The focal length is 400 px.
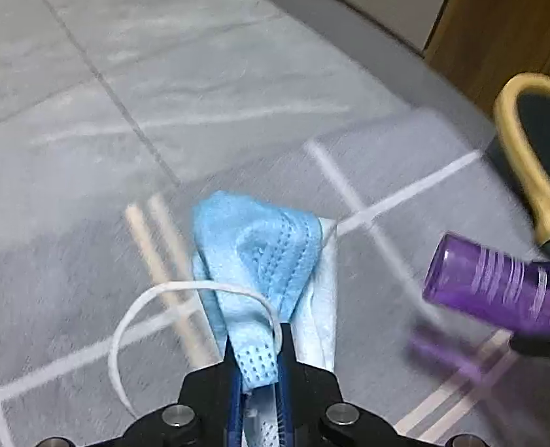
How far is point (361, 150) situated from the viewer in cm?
28.7

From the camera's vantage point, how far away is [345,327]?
21.5 centimetres

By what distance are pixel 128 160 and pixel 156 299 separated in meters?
0.390

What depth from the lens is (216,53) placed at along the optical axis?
0.708 m

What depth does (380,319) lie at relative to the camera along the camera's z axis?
221 millimetres

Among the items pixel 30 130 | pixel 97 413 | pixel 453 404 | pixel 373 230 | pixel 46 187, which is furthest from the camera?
pixel 30 130

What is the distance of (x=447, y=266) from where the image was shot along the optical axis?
0.504ft

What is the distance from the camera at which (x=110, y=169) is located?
534 millimetres

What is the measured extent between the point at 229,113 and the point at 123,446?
59.8cm

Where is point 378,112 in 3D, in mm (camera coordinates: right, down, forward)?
(183, -195, 675)

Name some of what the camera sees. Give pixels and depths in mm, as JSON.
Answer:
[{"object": "grey checked rug", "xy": [33, 322], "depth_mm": 188}, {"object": "crumpled blue face mask", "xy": [261, 257], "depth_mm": 116}, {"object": "bottle", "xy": [516, 293], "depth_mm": 142}]

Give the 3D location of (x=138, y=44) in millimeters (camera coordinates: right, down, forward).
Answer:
(-263, -353, 702)

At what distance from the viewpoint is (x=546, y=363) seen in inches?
8.46

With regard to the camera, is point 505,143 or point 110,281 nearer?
point 110,281

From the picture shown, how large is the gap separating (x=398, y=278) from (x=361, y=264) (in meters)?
0.025

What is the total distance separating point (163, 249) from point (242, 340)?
5.40 inches

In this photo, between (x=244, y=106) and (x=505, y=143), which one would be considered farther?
(x=244, y=106)

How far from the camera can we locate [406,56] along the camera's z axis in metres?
0.642
